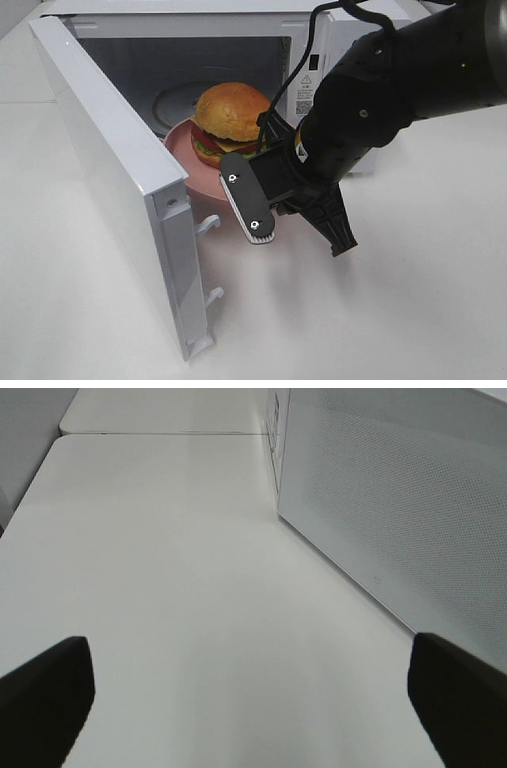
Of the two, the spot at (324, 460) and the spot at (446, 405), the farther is the spot at (324, 460).
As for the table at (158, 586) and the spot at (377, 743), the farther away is the table at (158, 586).
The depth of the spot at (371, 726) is 30.8 cm.
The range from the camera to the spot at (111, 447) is 60.8 cm.
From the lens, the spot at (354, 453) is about 33.6 cm away.
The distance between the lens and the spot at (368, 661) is 34.8 cm.
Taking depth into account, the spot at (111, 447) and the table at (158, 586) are 30.7 cm apart.
